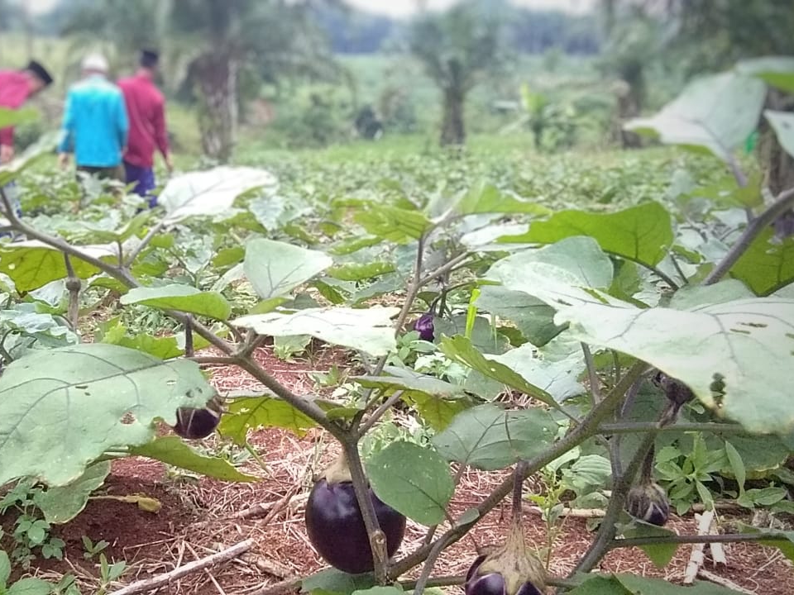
What is the true 3D distance from the plant branch at column 535, row 464 to the ripe purple eggplant at column 509, row 559 (cm)? Tell me briefly. Answer: Approximately 9.4 centimetres.
Checking: how far is the plant branch at column 535, row 464 from my camera right now (cm)? Tell me briefly. Answer: Depth: 98.1 centimetres.
Tell me the distance from the camera to the ripe purple eggplant at column 509, row 559. Give it in cm. Tell me briefly. Answer: Roughly 96.0 centimetres.
What depth does the camera see the spot at column 59, row 409 at (cm)? Tell me briefly. Answer: Maybe 89.9 centimetres.
What's the distance to the large green leaf at column 63, row 414 from the camera position (cm)? Answer in a sentence. Answer: The large green leaf at column 63, row 414 sits about 89.6 centimetres away.
